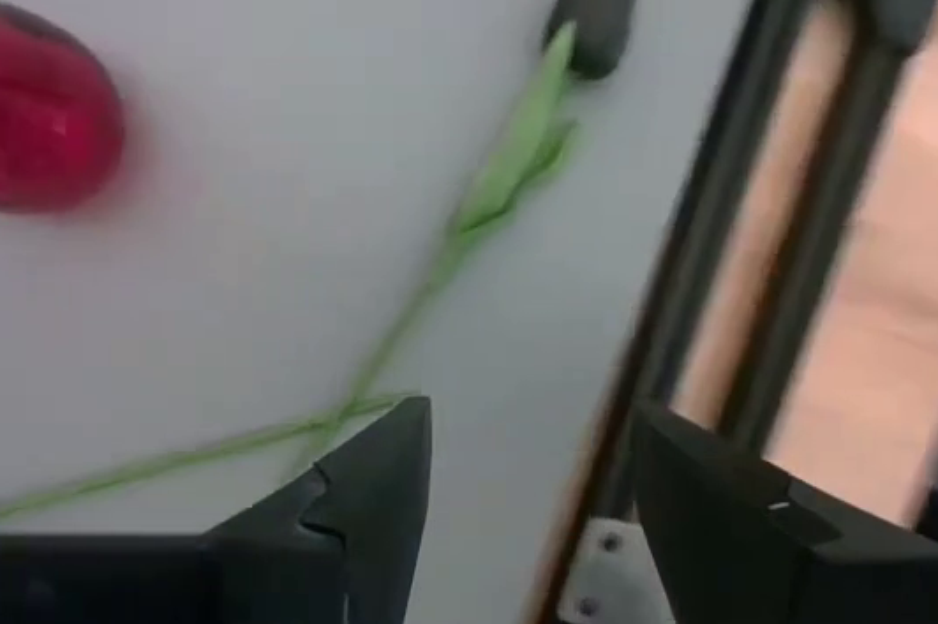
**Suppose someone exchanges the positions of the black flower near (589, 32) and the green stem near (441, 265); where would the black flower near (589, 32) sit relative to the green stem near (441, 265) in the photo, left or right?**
Left.

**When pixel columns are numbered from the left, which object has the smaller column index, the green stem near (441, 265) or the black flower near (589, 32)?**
The green stem.

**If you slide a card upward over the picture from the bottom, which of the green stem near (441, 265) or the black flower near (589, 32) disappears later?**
The black flower.

